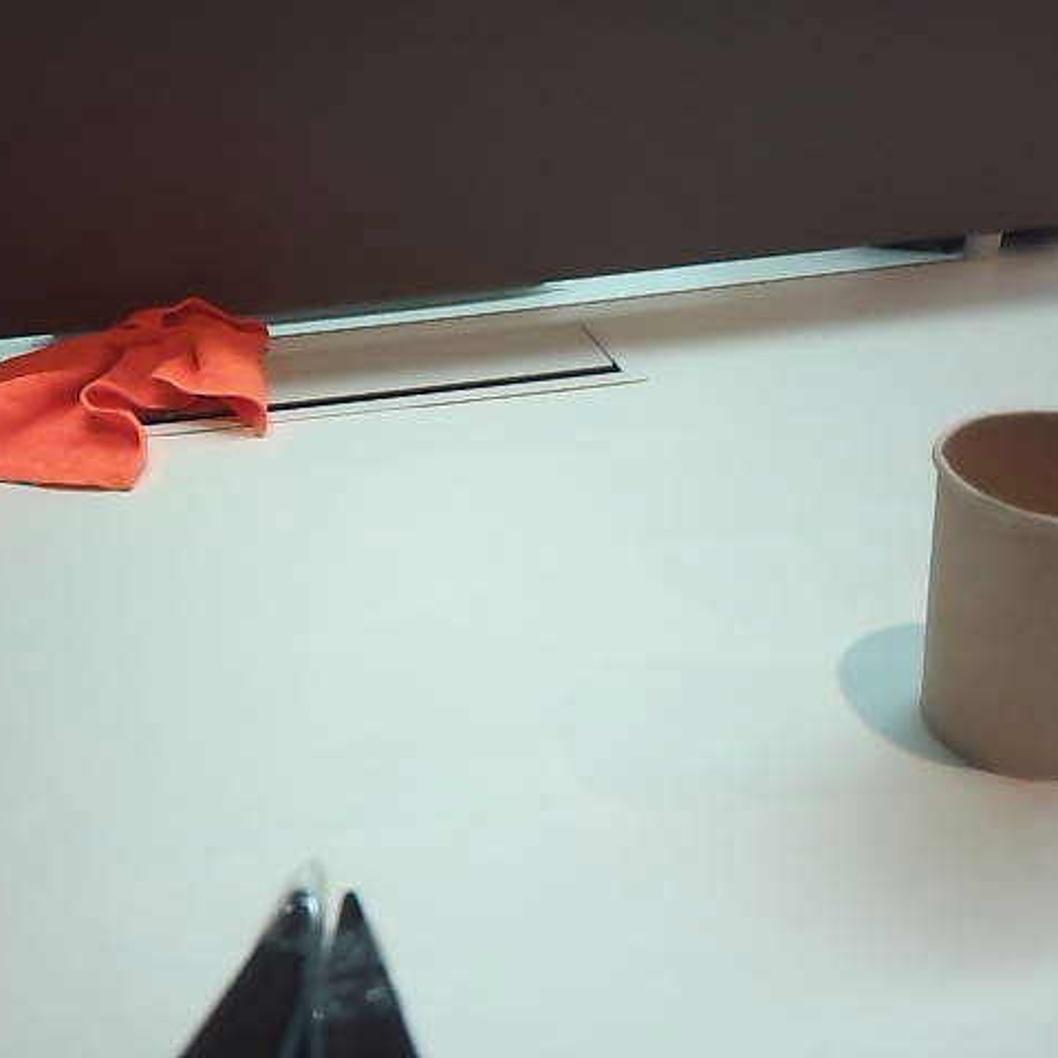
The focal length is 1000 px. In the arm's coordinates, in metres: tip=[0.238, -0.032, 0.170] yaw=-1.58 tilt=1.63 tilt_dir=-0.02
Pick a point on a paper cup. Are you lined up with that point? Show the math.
Paper cup: at (1015, 596)
Spot straight below the gripper: below the image
Offset right in the image ≈ 0.163 m
Offset up in the image ≈ 0.171 m
Image right, in the arm's axes = (cos(yaw), sin(yaw)) = (cos(-1.58), sin(-1.58)) = (-0.009, -1.000)
Image up, in the arm's axes = (-sin(yaw), cos(yaw)) = (1.000, -0.009)
Move = offset right × image right + offset up × image up = 0.163 × (-0.009, -1.000) + 0.171 × (1.000, -0.009) = (0.170, -0.165) m
New position = tip + move = (0.238, -0.032) + (0.170, -0.165) = (0.408, -0.197) m
Distance to move = √(0.170² + (-0.165)²) = 0.237 m
Lined up (within 0.02 m)? 0.237 ≥ 0.02, so no
